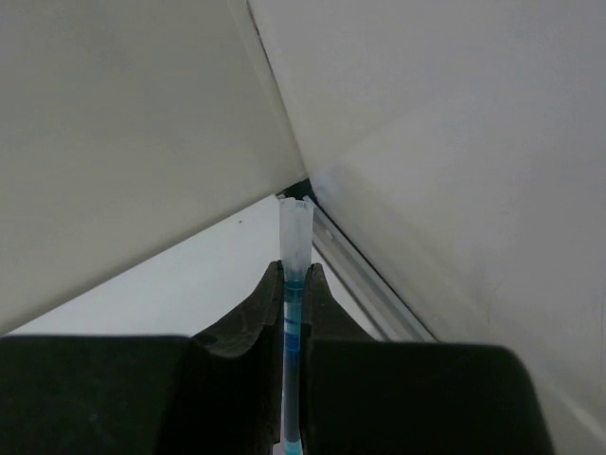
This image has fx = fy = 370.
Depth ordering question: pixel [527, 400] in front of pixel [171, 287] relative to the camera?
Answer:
yes
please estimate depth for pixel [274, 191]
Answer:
58.7 cm
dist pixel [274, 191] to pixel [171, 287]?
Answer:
20.7 cm
